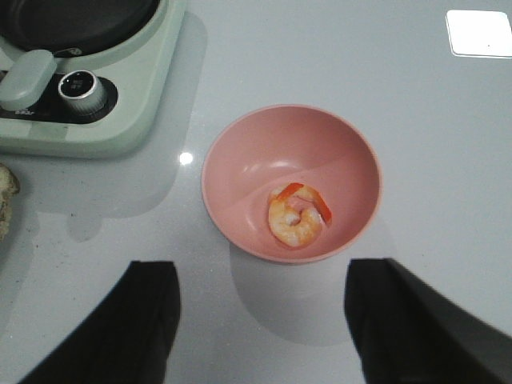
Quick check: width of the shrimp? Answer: About 53 mm.
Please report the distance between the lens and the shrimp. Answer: About 317 mm.
